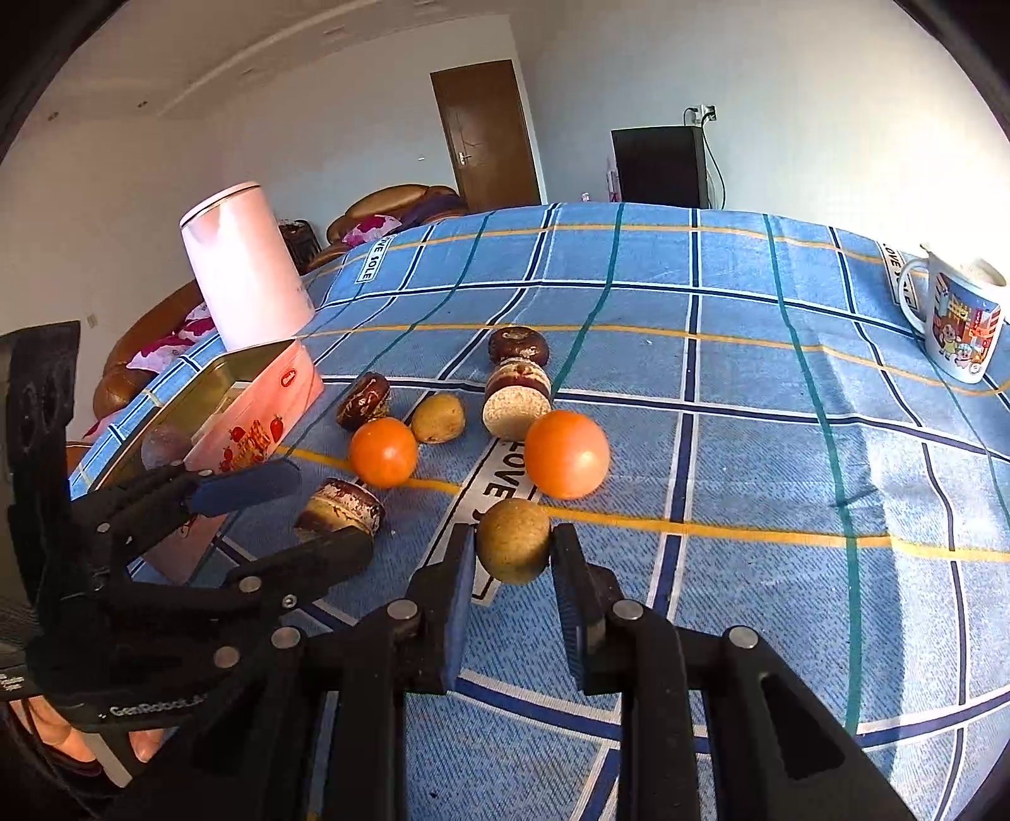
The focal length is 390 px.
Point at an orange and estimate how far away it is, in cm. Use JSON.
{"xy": [566, 446], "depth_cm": 15.0}
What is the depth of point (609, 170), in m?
1.91
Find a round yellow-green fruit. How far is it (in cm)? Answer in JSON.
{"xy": [513, 531], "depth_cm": 11.2}
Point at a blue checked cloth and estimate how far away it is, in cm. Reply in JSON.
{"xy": [801, 483], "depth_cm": 13.5}
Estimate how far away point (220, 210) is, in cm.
29.1
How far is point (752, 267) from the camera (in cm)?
27.3
